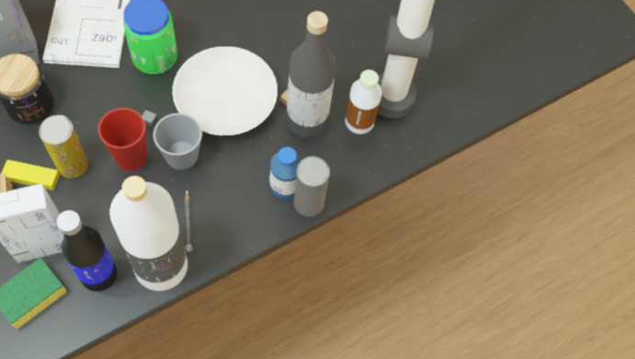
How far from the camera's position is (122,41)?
4.960 feet

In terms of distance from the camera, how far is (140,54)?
1.430 metres

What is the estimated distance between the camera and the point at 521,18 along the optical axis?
160.0 centimetres

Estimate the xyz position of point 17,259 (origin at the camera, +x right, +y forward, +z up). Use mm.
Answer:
(-491, 1303, -132)

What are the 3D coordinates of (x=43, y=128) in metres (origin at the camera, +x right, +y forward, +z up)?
(-0.439, 1.274, 0.081)

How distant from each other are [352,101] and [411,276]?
2.968 feet

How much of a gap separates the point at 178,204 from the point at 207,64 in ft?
0.922

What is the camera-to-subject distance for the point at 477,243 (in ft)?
7.303

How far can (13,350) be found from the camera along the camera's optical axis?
1.252 meters

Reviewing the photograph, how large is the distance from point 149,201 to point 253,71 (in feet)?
1.584

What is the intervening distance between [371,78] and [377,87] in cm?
2.6

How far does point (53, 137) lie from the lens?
1.268 m

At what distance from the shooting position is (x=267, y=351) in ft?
6.750

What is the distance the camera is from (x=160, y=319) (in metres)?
2.075

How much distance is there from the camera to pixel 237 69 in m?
1.490

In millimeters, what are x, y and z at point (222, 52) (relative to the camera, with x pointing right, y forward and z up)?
(-176, 1481, 238)
